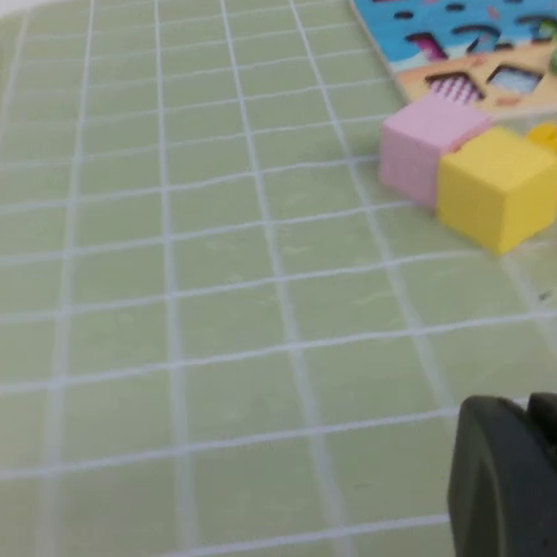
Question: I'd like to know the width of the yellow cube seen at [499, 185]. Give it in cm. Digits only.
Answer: 5.5

